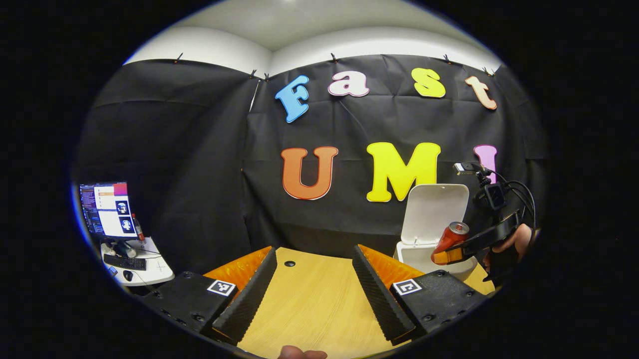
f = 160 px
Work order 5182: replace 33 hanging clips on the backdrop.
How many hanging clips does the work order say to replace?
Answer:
The work order says to replace 33 hanging clips.
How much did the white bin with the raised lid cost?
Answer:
The photo doesn't show what the bin cost, so I can't tell.
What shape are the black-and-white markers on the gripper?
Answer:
Square
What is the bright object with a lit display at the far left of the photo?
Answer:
A computer monitor
what depth is the black wall seen at x=189, y=165 at
Measure in cm. Return JSON.
Answer:
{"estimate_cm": 63.1}
